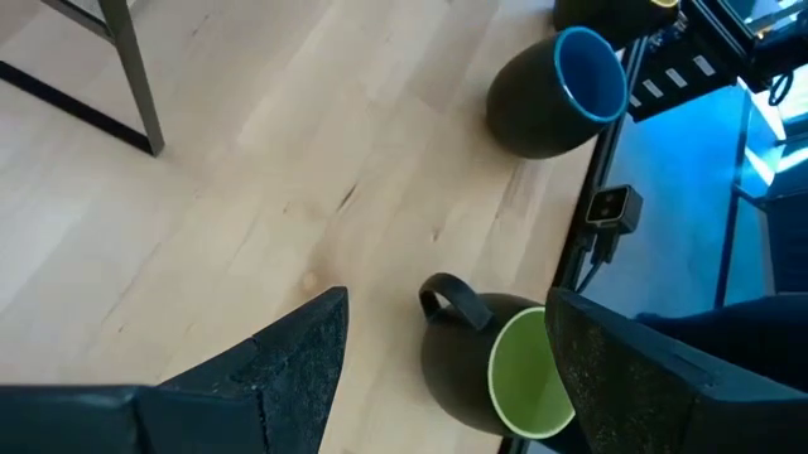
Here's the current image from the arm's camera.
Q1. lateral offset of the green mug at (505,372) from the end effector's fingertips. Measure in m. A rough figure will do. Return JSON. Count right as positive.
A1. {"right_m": 0.07}

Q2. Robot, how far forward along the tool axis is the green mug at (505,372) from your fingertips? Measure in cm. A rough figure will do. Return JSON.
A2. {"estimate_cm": 19}

